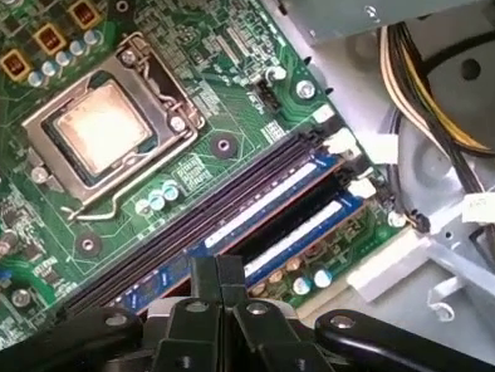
Operator: Quick check: width of the CPU socket?
Robot: 0.070 m
Operator: Report the point-to-point distance between the motherboard seen at column 42, row 116 and the CPU socket seen at column 108, row 130.
Robot: 0.029 m
